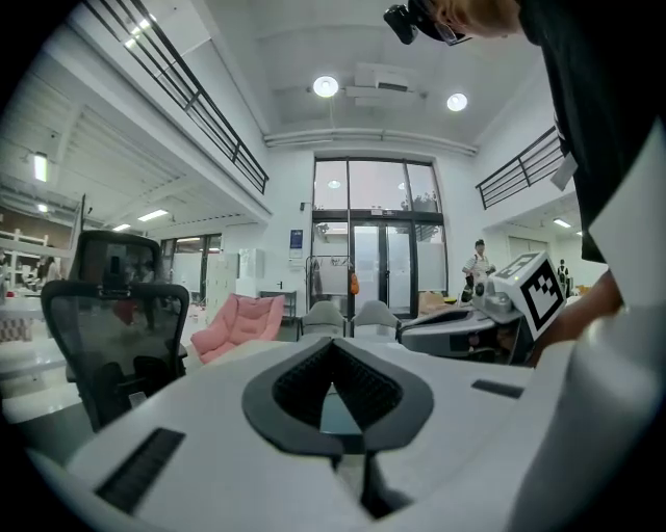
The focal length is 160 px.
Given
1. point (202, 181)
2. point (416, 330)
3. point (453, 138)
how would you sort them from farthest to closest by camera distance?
point (453, 138) → point (202, 181) → point (416, 330)

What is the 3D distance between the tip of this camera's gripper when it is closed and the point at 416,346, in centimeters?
10.5

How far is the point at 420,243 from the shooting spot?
376.5 cm

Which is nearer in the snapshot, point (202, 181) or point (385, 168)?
point (202, 181)

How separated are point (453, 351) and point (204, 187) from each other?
9.712 feet

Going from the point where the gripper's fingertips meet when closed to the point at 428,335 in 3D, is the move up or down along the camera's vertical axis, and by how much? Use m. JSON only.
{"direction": "down", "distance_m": 0.024}

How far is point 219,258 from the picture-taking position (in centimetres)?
321.8

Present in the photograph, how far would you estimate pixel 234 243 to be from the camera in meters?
3.642

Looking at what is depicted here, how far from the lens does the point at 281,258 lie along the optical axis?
11.783 ft

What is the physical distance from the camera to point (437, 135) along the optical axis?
10.818 feet

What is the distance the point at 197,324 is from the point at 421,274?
5.607 metres

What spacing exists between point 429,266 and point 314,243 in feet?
9.887

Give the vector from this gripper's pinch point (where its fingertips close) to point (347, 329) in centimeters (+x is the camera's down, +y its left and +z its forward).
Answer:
(64.3, -16.0, 145.8)

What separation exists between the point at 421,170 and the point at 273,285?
529.7 cm

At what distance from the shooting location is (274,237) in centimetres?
363.3

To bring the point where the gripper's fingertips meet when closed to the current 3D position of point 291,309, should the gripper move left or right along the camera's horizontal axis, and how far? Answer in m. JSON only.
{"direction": "left", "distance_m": 0.882}

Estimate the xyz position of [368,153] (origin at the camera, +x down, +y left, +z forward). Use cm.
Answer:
(-318.8, -109.0, 392.2)

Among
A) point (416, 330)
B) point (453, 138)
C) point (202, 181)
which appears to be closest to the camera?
point (416, 330)

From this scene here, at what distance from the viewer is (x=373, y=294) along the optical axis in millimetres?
3726

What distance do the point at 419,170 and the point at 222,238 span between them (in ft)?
19.564

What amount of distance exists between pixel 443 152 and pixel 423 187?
1.498 meters

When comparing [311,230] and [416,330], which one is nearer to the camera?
[416,330]

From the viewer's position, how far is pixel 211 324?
1164 mm

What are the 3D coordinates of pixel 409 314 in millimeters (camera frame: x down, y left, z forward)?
(1282, -1976, 3623)

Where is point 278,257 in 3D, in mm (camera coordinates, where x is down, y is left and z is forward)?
(-153, 1238, 3593)

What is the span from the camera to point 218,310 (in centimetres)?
310.0
